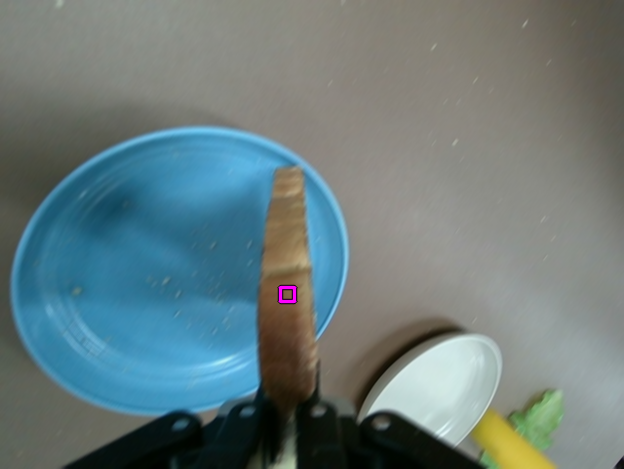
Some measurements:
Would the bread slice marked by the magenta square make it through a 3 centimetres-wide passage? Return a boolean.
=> True
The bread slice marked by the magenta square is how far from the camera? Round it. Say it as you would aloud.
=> Twelve centimetres.
